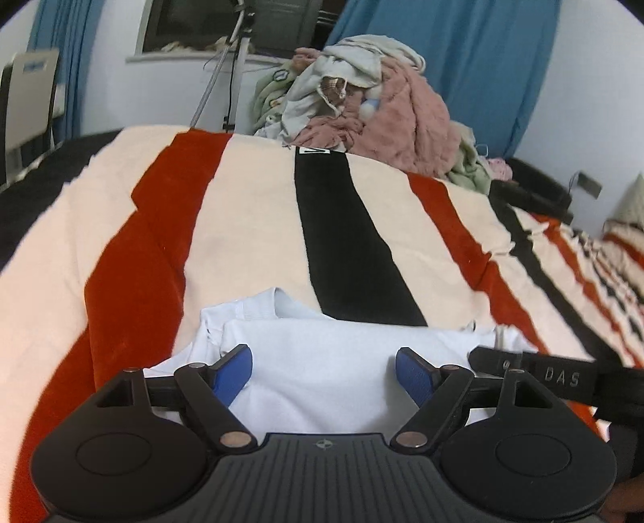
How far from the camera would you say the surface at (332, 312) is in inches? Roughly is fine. About 8 inches.
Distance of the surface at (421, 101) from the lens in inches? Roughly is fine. About 37 inches.
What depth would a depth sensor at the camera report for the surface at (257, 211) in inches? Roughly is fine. About 11 inches.
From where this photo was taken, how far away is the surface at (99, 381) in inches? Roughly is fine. About 4 inches.
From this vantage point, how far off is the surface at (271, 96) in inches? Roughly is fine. About 43 inches.
